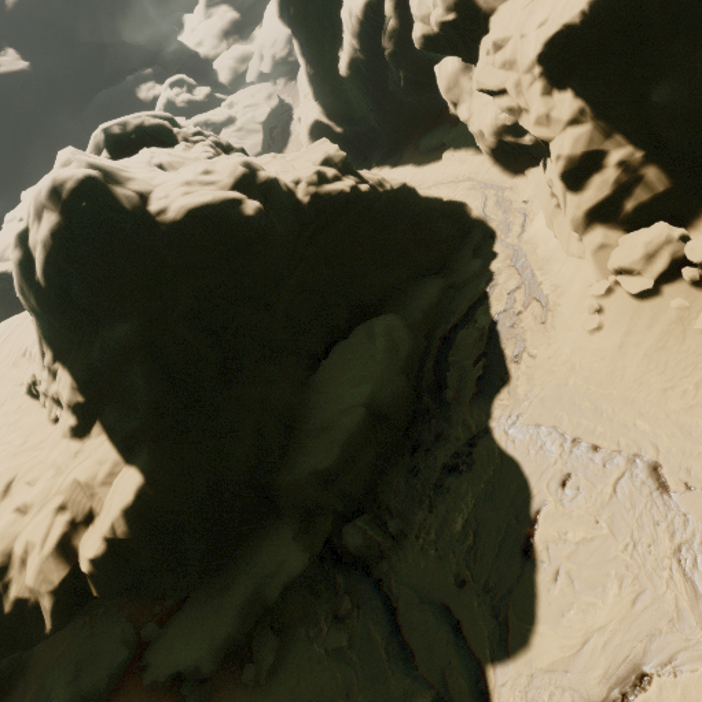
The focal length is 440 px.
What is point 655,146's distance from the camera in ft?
37.7

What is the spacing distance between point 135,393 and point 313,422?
5.09m

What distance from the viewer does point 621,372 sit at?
11.0m

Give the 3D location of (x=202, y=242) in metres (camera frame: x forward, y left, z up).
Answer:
(11.07, 3.77, 2.76)

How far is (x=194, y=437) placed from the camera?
11996 mm

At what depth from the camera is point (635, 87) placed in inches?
463

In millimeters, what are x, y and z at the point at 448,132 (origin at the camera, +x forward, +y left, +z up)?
(30389, -6768, 15217)

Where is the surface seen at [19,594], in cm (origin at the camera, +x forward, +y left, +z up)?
(1070, 805, -590)

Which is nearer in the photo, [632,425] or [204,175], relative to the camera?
[632,425]

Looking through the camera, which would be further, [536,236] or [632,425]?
[536,236]

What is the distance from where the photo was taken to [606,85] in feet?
39.1

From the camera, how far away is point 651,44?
11.5m

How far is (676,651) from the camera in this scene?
7411mm

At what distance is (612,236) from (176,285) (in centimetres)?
1202

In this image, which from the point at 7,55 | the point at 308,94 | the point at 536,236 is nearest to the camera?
the point at 536,236

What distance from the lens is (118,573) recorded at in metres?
10.5

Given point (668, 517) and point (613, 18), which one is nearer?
point (668, 517)

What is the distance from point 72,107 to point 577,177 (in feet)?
276

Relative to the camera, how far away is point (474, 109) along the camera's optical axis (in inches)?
864

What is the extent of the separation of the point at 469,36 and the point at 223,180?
10.5 m

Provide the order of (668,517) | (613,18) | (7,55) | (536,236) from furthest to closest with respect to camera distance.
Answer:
1. (7,55)
2. (536,236)
3. (613,18)
4. (668,517)

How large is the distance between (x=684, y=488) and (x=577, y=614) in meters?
3.29

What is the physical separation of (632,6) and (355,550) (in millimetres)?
15415
